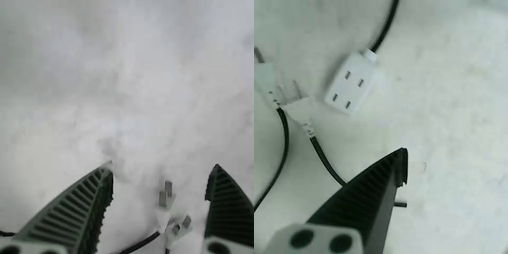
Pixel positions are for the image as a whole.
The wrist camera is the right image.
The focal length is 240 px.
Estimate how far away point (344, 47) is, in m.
0.212
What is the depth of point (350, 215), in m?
0.085
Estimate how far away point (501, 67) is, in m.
0.213
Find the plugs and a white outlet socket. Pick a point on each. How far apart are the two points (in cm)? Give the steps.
Plugs: pixel (268, 83), depth ≈ 22.3 cm
White outlet socket: pixel (352, 81), depth ≈ 21.9 cm
Difference across the image ≈ 7.8 cm
Depth difference = 22.3 - 21.9 = 0.4 cm
Total distance = √(difference across the image² + depth difference²) = √(7.8² + 0.4²) = 7.8 cm
